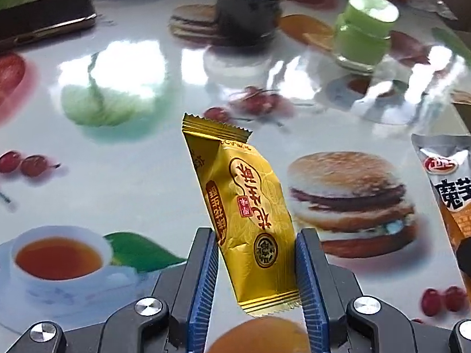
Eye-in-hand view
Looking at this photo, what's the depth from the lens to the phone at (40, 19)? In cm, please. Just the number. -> 27.6
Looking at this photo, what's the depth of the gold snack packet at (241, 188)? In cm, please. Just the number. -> 11.9
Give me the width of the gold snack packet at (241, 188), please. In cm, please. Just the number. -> 2.7
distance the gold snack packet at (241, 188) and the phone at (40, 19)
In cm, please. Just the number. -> 28.7
